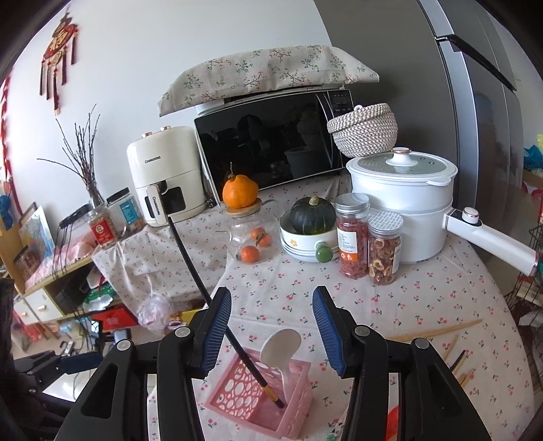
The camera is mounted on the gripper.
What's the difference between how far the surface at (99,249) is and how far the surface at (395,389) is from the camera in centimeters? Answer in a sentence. Depth difference is 38.8 cm.
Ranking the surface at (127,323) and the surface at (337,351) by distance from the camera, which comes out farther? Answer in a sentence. My answer is the surface at (127,323).
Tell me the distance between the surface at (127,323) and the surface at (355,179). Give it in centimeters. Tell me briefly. About 107.3 cm, straight-line.
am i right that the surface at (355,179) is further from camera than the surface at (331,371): Yes
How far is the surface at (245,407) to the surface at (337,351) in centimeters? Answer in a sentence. It's about 19.6 cm.
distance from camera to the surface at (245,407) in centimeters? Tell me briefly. About 18.1 cm.
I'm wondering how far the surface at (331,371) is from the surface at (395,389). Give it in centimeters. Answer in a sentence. They're about 9.3 cm apart.
